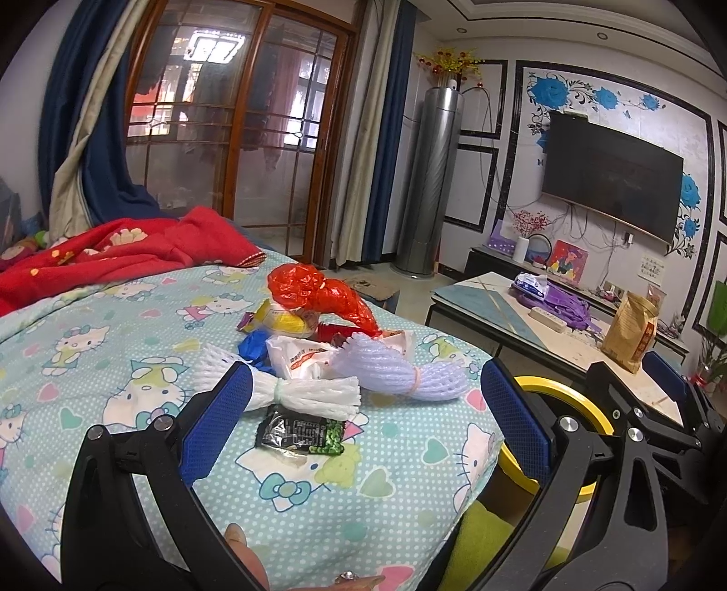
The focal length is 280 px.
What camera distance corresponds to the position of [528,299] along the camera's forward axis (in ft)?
3.414

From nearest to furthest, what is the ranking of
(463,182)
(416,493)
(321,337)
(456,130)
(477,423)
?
(416,493) → (477,423) → (321,337) → (456,130) → (463,182)

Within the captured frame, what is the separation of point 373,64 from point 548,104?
1538 millimetres

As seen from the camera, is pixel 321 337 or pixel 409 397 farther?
pixel 321 337

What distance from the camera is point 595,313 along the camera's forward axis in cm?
139.5

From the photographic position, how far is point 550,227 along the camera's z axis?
6.146 feet

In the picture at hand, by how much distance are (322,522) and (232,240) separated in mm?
537

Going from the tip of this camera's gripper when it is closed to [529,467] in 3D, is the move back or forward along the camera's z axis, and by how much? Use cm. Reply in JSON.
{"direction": "back", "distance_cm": 6.8}

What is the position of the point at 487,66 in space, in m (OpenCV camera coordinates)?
(1.215, -2.197, 1.884)

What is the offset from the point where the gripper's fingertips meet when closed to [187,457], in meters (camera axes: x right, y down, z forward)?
(-0.048, 0.011, -0.076)

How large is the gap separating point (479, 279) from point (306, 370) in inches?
47.81

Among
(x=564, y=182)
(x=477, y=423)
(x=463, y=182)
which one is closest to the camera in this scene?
(x=477, y=423)

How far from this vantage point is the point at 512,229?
2120 millimetres

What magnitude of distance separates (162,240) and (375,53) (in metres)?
2.284

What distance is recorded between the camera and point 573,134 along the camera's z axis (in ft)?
4.881

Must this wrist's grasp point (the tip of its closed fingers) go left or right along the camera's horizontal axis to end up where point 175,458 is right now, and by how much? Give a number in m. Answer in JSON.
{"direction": "left", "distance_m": 0.049}

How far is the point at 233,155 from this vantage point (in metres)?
1.555

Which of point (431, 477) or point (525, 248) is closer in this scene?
point (431, 477)

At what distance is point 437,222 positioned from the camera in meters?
2.426

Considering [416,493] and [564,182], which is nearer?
[416,493]

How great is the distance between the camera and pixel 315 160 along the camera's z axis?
2.070 m

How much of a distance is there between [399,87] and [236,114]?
131.7 cm

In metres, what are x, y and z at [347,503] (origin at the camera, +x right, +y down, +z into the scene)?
(-0.011, 0.155, 0.160)

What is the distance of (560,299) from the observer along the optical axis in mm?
1021

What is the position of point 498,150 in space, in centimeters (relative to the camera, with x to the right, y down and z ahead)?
(121.5, -125.3, 208.4)

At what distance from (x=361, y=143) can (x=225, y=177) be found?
103.6cm

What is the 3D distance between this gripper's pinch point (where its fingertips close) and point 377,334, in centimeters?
19.8
